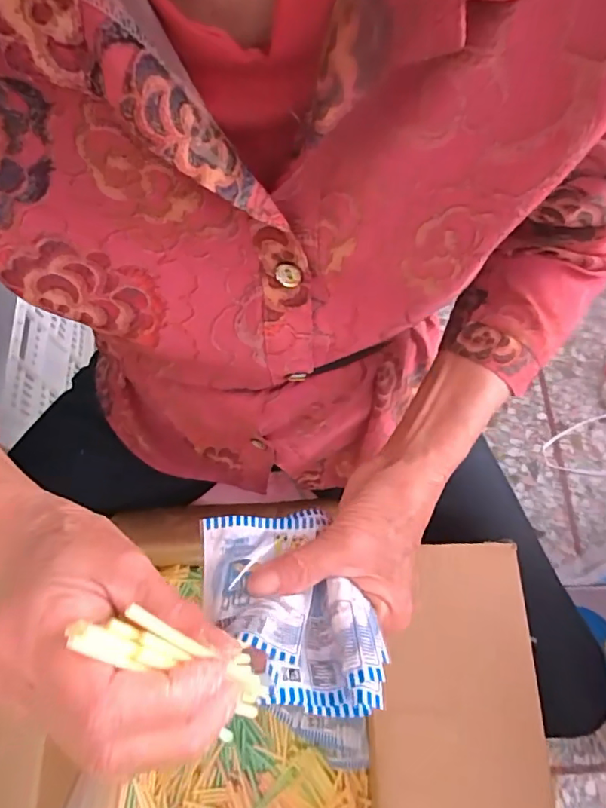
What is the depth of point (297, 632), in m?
0.233
